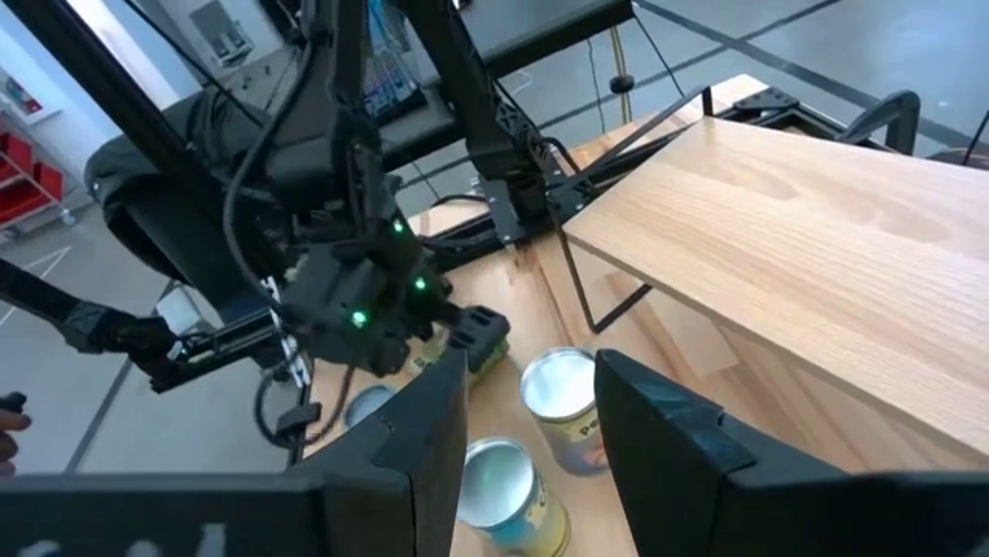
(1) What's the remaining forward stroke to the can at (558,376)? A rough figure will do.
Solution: Around 26cm
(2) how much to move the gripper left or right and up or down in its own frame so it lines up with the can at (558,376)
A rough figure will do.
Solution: 4cm to the right; 16cm down
